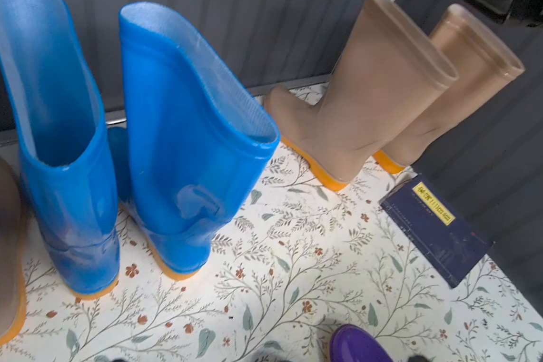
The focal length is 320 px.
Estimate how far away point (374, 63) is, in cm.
44.2
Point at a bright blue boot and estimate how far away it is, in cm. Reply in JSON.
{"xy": [48, 178], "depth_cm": 17.1}
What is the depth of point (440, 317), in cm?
52.1
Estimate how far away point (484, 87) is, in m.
0.499
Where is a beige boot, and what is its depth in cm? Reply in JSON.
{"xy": [391, 75], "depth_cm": 42.7}
